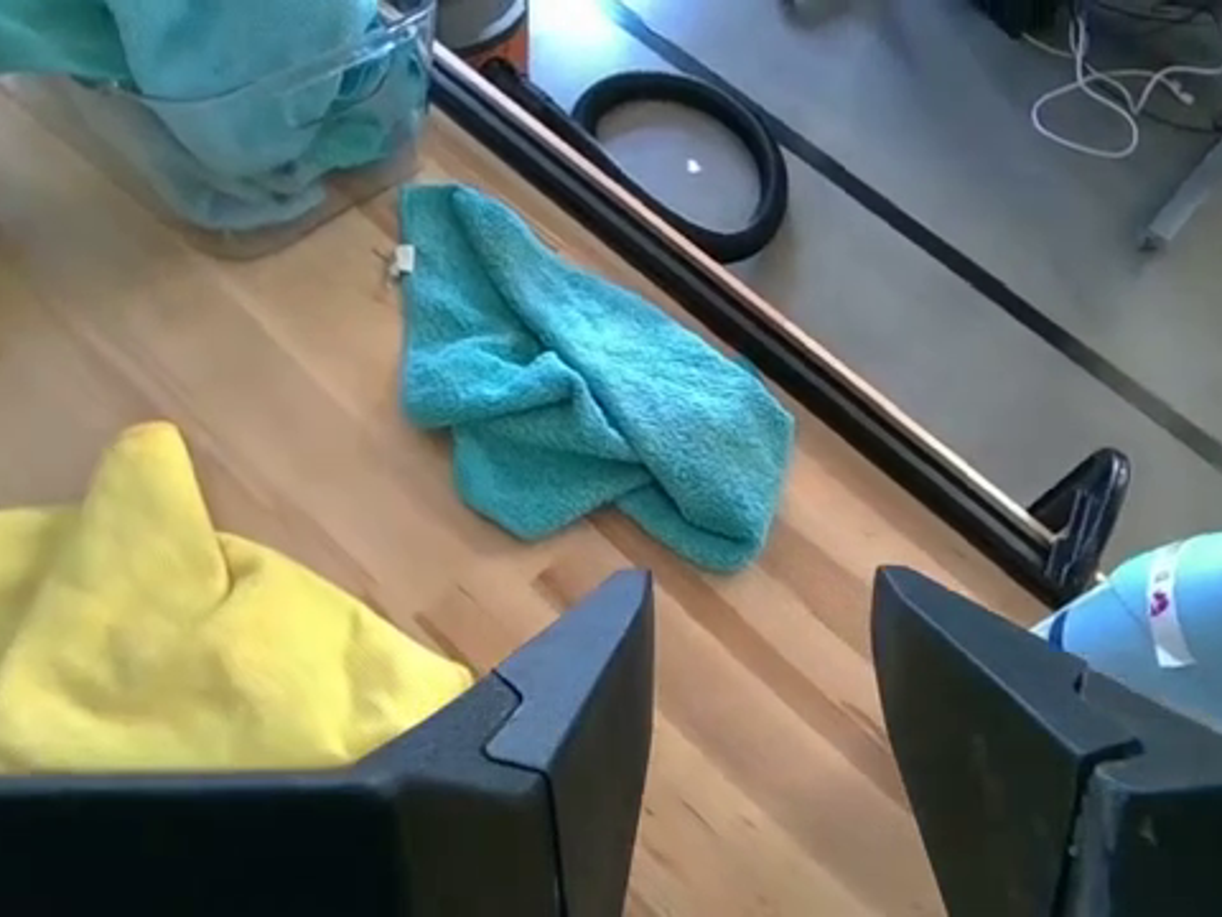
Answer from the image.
So how far is the yellow towel at (148, 625) from the loose teal towel at (594, 406) (millimeters)?
200 millimeters.
Estimate the physical length of the loose teal towel at (594, 406) from the picture. Report lengths in millimeters.
235 millimeters.
Given the yellow towel at (148, 625) and the loose teal towel at (594, 406), return the one closer to the camera.
The yellow towel.
